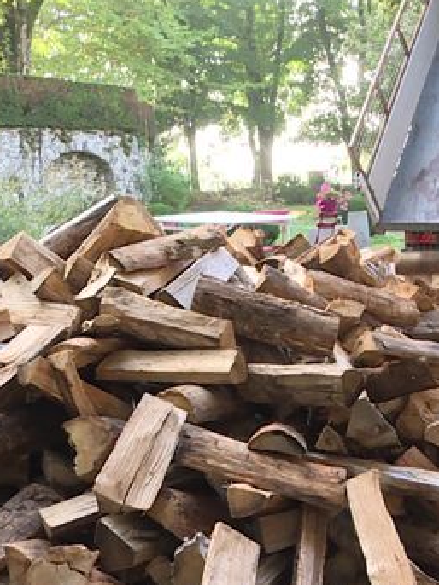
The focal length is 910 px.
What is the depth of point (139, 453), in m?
2.469
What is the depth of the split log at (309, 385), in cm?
272.7
